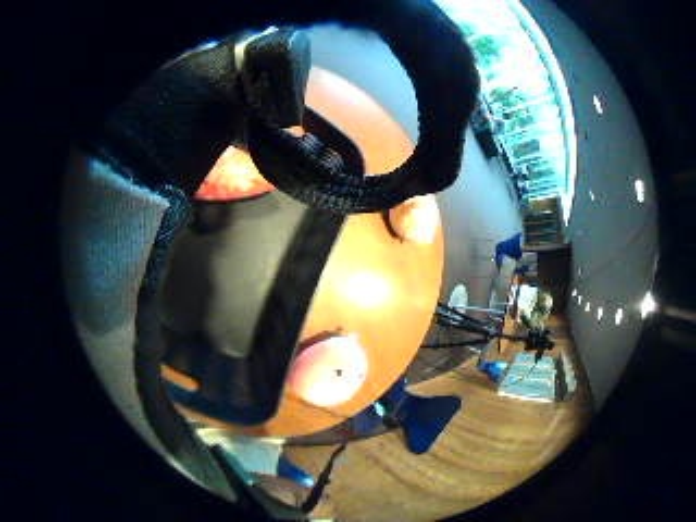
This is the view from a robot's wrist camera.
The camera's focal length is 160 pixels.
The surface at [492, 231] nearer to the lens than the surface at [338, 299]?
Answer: no
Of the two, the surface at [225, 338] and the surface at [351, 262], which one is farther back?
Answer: the surface at [351, 262]
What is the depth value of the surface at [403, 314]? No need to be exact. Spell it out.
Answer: thirty-nine centimetres
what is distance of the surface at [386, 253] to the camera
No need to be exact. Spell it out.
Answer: thirty-six centimetres
